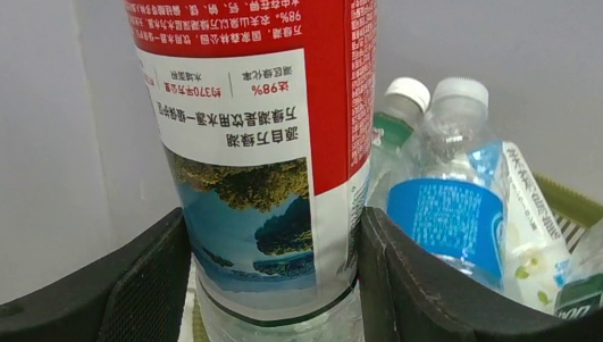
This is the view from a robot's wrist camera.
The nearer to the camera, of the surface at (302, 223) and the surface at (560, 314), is the surface at (302, 223).
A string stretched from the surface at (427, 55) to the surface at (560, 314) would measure twenty-one centimetres.
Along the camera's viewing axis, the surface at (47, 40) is thirty-six centimetres out.
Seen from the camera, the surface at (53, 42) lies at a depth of thirty-seven centimetres.
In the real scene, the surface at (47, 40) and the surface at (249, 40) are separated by thirty-four centimetres, point to point.
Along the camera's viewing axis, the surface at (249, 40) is nine centimetres out.
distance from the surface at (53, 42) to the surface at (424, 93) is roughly twenty-eight centimetres
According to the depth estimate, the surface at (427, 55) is thirty-eight centimetres from the camera.
